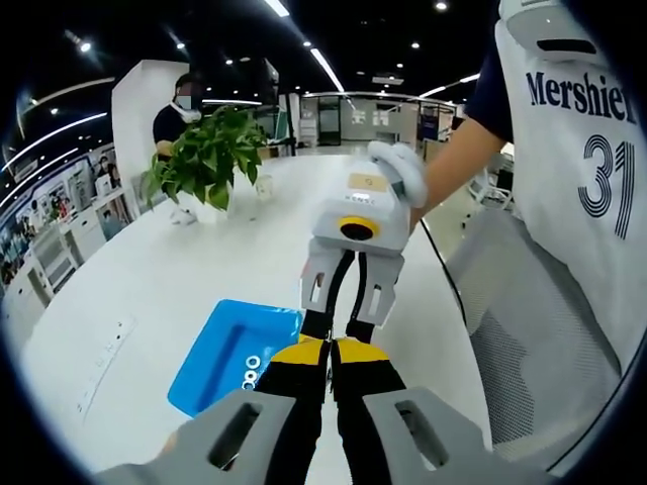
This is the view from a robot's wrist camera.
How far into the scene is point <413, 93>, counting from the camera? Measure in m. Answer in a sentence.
Point <413, 93> appears at a camera distance of 4.65m.
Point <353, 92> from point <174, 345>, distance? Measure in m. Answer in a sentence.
Taking depth into account, point <353, 92> and point <174, 345> are 6.63m apart.
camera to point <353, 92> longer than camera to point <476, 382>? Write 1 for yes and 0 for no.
1
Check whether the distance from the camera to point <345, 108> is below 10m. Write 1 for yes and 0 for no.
1
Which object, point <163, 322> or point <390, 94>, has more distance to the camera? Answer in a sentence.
Of the two, point <163, 322> and point <390, 94>, the farther is point <390, 94>.
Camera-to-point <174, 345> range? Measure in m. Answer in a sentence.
Point <174, 345> appears at a camera distance of 0.24m.
